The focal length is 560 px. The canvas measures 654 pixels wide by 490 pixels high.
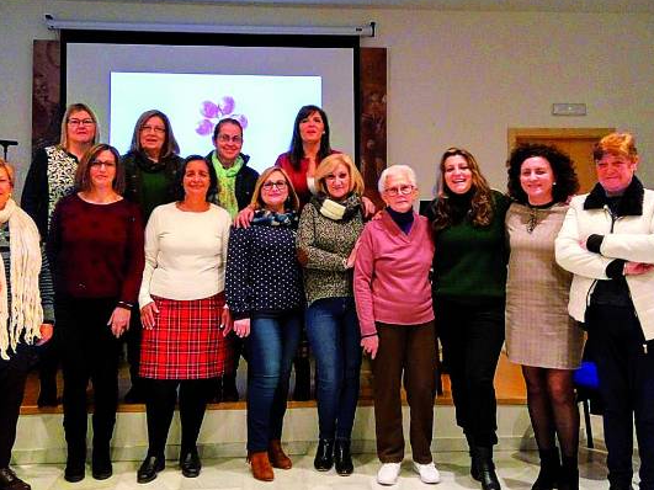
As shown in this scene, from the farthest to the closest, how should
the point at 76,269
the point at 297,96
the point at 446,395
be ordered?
the point at 297,96, the point at 446,395, the point at 76,269

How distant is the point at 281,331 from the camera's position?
263 cm

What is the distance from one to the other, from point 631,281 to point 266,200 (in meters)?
1.55

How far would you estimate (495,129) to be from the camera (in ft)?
17.5

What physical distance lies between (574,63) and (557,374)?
4.09m

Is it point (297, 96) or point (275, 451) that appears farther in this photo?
point (297, 96)

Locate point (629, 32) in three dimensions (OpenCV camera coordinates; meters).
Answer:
(2.89, -2.02, 5.36)

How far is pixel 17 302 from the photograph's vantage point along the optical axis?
235cm

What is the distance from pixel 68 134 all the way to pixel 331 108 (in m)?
2.79

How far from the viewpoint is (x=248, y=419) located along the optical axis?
2653mm

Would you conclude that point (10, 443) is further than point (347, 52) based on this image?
No

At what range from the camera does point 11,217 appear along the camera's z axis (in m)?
2.38

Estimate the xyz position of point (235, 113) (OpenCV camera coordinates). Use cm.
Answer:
(-82, -118, 511)

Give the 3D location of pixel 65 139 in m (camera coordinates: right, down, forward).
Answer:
(-1.31, -0.53, 2.85)

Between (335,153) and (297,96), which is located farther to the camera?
(297,96)

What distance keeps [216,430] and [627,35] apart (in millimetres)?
5155

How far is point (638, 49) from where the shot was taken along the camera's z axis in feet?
17.6

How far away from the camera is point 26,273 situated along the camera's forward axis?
239 cm

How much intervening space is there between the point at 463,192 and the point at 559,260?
523 mm

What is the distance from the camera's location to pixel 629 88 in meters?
5.37

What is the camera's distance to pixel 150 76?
16.6 feet

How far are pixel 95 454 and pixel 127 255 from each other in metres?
0.95

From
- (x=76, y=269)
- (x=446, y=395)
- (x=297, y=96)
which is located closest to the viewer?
(x=76, y=269)
